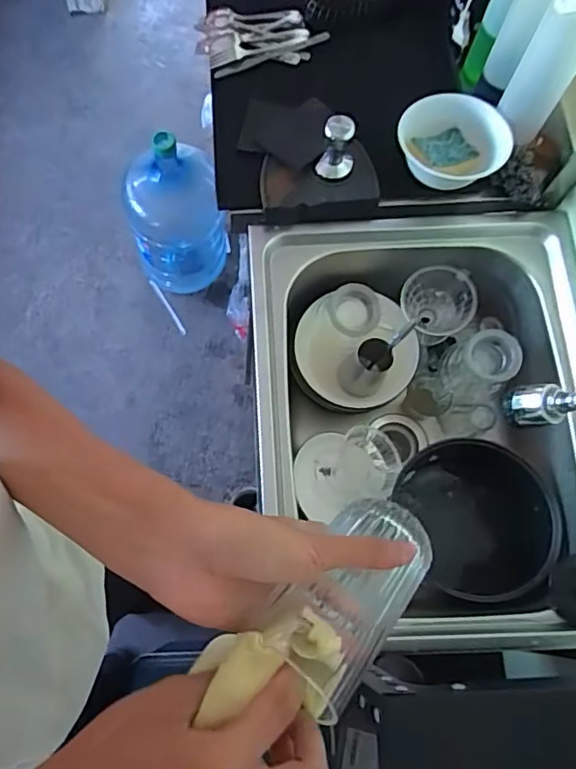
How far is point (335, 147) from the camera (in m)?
0.780
